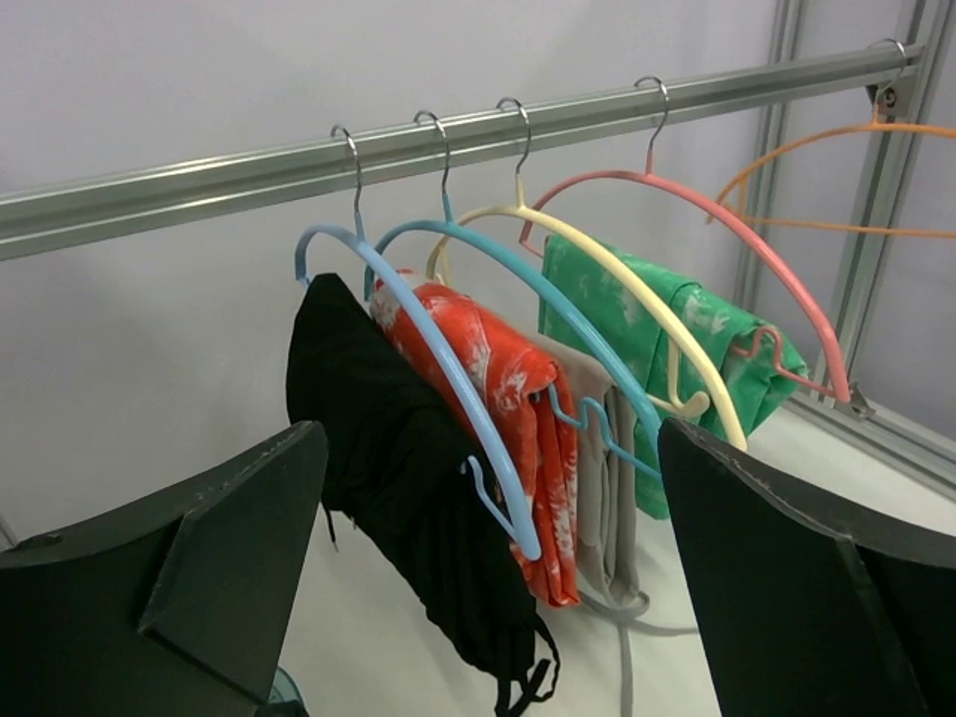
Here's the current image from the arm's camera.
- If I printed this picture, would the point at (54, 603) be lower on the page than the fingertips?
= yes
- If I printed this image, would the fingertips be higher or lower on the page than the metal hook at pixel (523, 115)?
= lower
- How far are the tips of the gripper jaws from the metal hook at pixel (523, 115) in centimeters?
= 33
